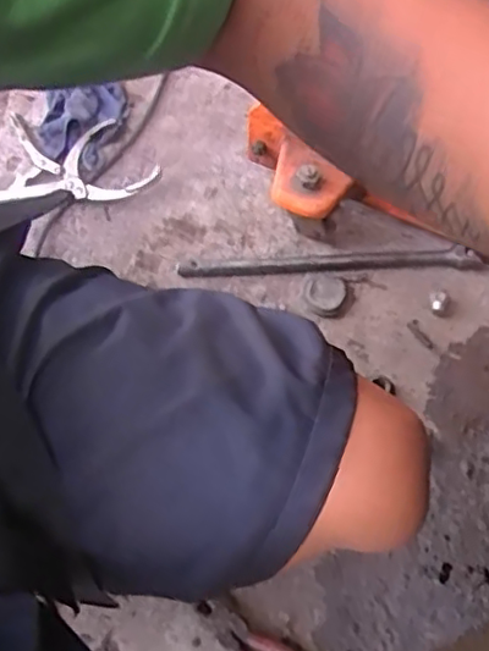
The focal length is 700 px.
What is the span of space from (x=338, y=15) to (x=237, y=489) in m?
0.259

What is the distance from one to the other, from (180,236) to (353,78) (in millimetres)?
630

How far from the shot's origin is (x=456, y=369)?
0.783 m

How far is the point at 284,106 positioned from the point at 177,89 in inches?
28.69

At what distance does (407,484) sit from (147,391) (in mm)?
164

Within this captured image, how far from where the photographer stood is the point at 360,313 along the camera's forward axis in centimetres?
81.6

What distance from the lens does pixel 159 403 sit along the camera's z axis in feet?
1.317

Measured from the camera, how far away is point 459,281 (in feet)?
2.701

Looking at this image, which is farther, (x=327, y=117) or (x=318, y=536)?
(x=318, y=536)

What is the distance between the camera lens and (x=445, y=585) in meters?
0.675

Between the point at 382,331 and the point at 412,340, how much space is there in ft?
0.118

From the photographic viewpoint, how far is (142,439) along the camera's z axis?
400mm

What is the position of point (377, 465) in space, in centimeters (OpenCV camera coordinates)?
(7.8, 8.3, 41.0)

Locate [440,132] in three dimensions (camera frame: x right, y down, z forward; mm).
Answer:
(64, -63, 230)

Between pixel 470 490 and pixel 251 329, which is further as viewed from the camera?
pixel 470 490

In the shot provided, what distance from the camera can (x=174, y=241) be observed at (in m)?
0.861

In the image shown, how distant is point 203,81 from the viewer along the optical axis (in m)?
0.948

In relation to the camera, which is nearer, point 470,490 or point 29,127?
point 470,490

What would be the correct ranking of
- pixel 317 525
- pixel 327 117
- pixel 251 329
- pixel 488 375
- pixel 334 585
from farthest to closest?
pixel 488 375
pixel 334 585
pixel 251 329
pixel 317 525
pixel 327 117

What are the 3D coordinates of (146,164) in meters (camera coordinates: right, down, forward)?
(-0.125, -0.205, 0.904)

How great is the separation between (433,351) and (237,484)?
0.455 metres

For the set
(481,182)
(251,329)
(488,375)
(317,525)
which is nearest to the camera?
(481,182)

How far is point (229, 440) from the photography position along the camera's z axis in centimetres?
40.0
